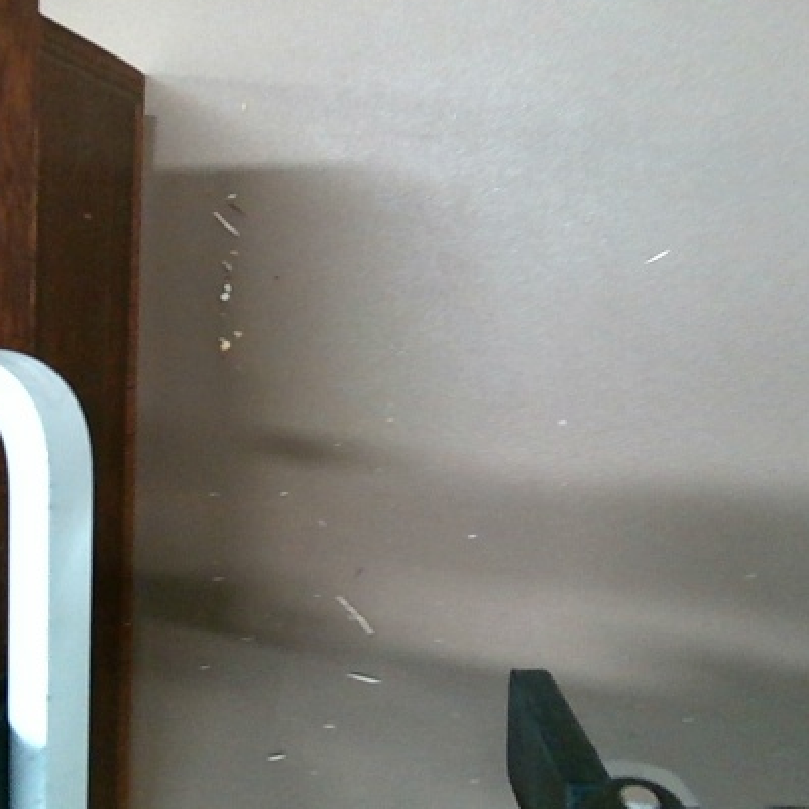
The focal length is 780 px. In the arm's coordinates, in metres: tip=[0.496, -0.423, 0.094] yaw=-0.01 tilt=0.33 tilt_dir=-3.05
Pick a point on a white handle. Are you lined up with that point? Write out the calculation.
White handle: at (33, 408)
Going straight down, the gripper lands at: (403, 547)
Gap right in the image: about -0.024 m
Gap up in the image: about 0.065 m
Image right, in the arm's axes = (cos(yaw), sin(yaw)) = (cos(-0.01), sin(-0.01)) = (1.000, -0.010)
Image up, in the arm's axes = (-sin(yaw), cos(yaw)) = (0.010, 1.000)
Move = gap right * image right + gap up * image up = -0.024 * (1.000, -0.010) + 0.065 * (0.010, 1.000) = (-0.023, 0.065) m
Goal = tip + move = (0.496, -0.423) + (-0.023, 0.065) = (0.473, -0.358) m
Distance to move = sqrt((-0.023)^2 + 0.065^2) = 0.069 m
Lined up (within 0.02 m)? 0.069 >= 0.02, so no
